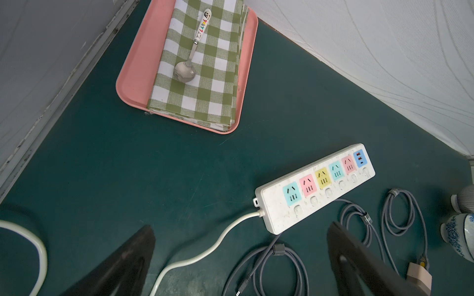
the spoon at pixel column 185, row 71 offset from fingertips - Left 9.0cm, up 6.0cm, forward 26.7cm
end effector lateral offset to the pink tray at pixel column 134, row 85 - Left 17.5cm
the pink tray at pixel column 134, row 85 approach depth from the jaw tips - 23.9cm
